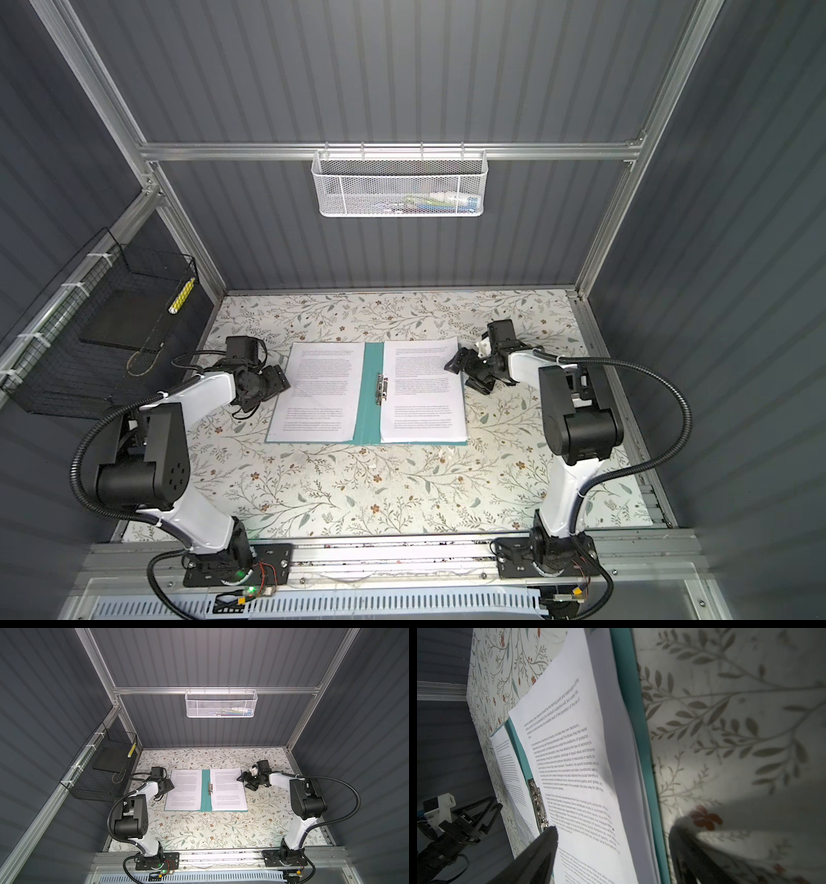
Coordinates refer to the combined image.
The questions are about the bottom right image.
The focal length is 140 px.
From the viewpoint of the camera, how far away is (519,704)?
0.21 metres

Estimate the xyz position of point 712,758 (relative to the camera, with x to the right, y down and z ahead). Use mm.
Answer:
(49, 3, 72)

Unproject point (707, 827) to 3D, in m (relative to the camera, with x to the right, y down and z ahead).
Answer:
(0.053, 0.039, 0.080)

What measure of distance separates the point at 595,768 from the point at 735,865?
0.338 feet

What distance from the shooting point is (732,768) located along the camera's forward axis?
0.07 metres

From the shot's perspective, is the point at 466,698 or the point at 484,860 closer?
the point at 466,698

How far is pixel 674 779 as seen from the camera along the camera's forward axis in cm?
8.7

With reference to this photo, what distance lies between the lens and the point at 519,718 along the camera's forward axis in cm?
22.1

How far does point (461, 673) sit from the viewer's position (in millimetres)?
506

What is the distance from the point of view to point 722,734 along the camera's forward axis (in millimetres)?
68

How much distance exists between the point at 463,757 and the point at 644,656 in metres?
0.80

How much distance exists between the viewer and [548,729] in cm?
16.4

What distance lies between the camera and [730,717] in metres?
0.06

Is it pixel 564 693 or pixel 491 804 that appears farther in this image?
pixel 491 804

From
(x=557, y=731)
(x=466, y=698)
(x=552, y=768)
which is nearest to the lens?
(x=557, y=731)

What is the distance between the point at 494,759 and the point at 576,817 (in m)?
0.44

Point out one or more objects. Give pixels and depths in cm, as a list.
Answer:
- silver clip bar (537, 802): 25.0 cm

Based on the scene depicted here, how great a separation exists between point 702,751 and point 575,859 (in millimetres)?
204
